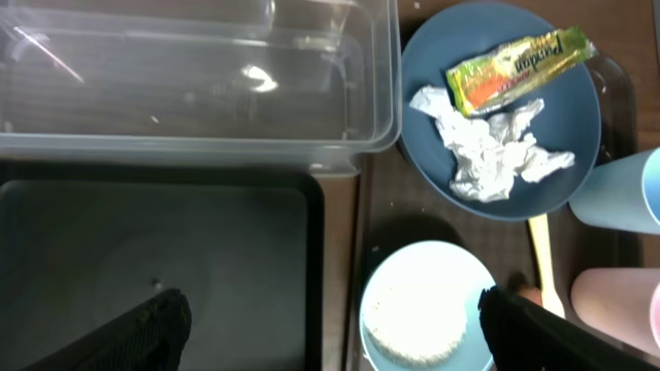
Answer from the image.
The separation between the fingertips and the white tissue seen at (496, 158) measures 0.264 m.
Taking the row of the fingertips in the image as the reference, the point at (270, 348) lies below it.
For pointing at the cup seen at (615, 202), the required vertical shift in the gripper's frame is down.
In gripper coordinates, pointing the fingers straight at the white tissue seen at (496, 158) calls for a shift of 0.150 m right and 0.039 m down.
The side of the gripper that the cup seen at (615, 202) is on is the right.
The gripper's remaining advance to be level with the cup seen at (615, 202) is 0.183 m.
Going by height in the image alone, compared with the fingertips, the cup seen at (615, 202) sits higher.
